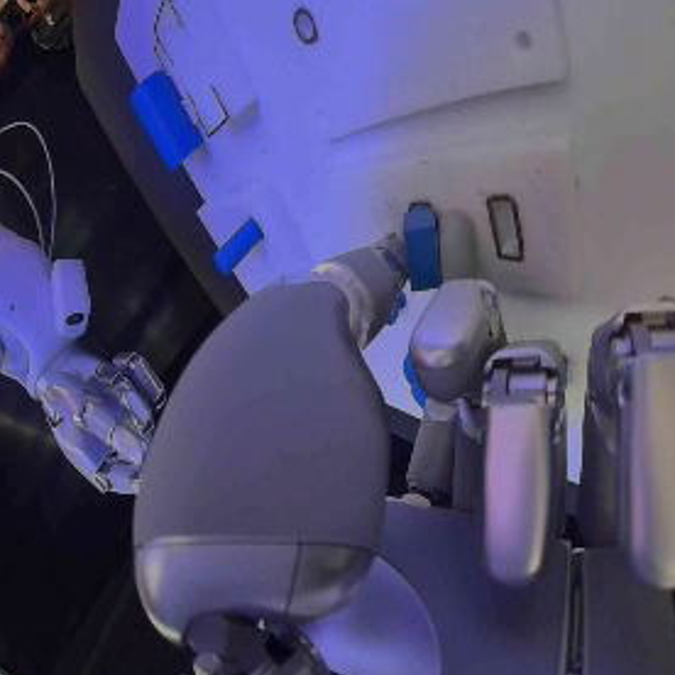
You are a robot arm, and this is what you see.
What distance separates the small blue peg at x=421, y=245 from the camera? The camera sees the small blue peg at x=421, y=245 at a depth of 123 mm.
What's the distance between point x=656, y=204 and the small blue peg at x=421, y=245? The distance separating point x=656, y=204 and the small blue peg at x=421, y=245 is roughly 86 mm.
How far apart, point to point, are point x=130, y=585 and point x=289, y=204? The actual distance between point x=130, y=585 and point x=289, y=204 is close to 1321 mm.
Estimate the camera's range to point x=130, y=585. From where the picture was taken, point x=130, y=585 is about 977 mm away.
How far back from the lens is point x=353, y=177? The camera's distance to point x=353, y=177 comes out to 148 mm.
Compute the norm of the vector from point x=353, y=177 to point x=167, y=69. The Euclidean distance from point x=353, y=177 to point x=167, y=69 measures 160 mm.
